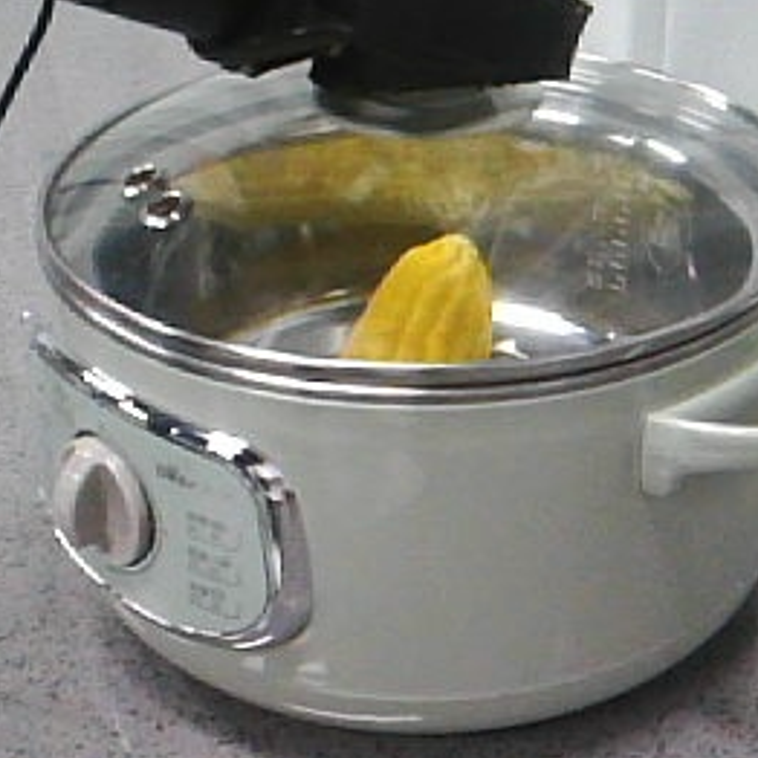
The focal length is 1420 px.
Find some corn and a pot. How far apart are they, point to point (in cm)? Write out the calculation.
Corn: at (429, 311), depth ≈ 47.9 cm
Pot: at (403, 548), depth ≈ 37.0 cm
Gap across the image ≈ 7.6 cm
Depth gap = 47.9 - 37.0 = 10.9 cm
Total distance = √(gap across the image² + depth gap²) = √(7.6² + 10.9²) = 13.3 cm
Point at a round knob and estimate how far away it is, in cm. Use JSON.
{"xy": [99, 507], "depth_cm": 40.2}
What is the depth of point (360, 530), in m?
0.368
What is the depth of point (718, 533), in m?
0.406
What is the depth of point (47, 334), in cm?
42.3
